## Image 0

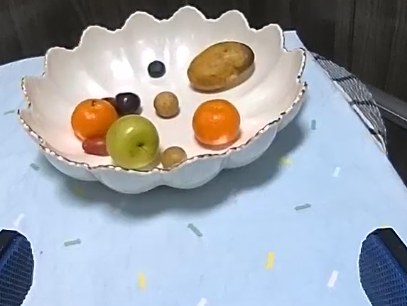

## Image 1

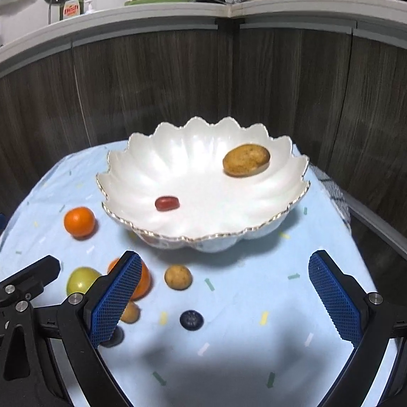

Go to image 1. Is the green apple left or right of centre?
Left.
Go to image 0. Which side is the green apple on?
Left.
